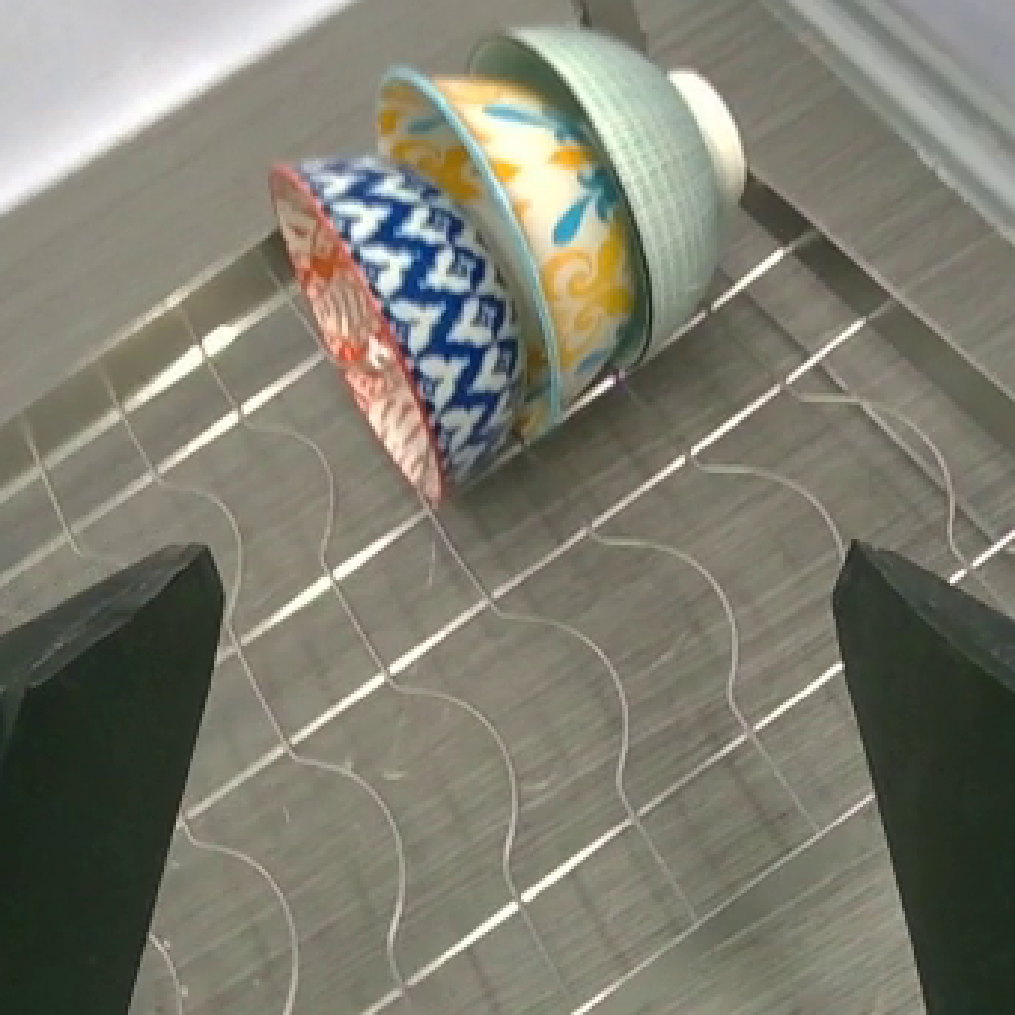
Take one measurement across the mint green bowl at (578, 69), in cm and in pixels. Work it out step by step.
Actual size: about 9.2 cm
Edge pixels: (555, 26), (693, 310)
Apparent size = sqrt((693 - 555)^2 + (310 - 26)^2) = 316 px
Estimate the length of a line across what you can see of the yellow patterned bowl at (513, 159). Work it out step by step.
Actual size: about 9.4 cm
Edge pixels: (456, 79), (599, 374)
Apparent size = sqrt((599 - 456)^2 + (374 - 79)^2) = 328 px
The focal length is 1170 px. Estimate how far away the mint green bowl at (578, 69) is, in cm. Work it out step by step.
Depth = focal length * actual size / apparent size = 1170 * 9.2 / 316 = 34.1 cm
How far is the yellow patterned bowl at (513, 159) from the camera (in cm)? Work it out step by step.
Depth = focal length * actual size / apparent size = 1170 * 9.4 / 328 = 33.5 cm
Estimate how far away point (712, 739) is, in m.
0.364
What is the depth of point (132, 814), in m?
0.120
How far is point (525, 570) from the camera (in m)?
0.414
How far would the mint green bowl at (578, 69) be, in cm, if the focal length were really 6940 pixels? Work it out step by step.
Depth = focal length * actual size / apparent size = 6940 * 9.2 / 316 = 202.1 cm
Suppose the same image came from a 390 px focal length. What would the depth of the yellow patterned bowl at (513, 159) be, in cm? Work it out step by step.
Depth = focal length * actual size / apparent size = 390 * 9.4 / 328 = 11.2 cm
